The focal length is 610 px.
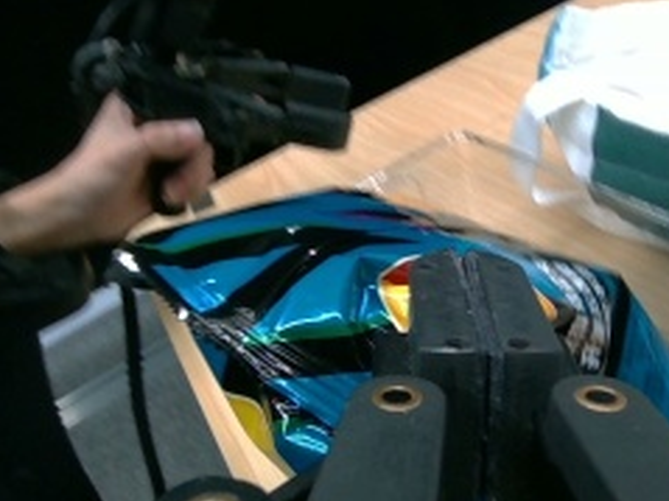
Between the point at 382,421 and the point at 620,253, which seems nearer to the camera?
the point at 382,421

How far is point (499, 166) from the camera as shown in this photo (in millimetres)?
343

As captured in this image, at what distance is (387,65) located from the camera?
4.976 feet

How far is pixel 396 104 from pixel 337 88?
19.7 cm

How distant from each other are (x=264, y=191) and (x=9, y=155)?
3.013 feet

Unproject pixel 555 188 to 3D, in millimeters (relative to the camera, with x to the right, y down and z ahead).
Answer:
(116, -32, 309)

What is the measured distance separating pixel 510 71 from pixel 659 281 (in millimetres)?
332

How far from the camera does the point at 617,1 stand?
2.075 ft

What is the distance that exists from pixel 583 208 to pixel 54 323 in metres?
0.34

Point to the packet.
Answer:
[278,303]

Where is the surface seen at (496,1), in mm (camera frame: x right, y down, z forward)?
(419, -640, 1530)

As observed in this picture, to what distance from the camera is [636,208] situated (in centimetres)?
26.5

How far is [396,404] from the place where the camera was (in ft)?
0.23

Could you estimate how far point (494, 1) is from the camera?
1.53 m

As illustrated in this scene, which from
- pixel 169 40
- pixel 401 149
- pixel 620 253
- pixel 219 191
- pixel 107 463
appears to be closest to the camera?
pixel 620 253

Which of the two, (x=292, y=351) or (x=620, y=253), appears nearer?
(x=292, y=351)

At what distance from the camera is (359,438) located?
0.207 ft

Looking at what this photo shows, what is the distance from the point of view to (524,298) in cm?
9.2
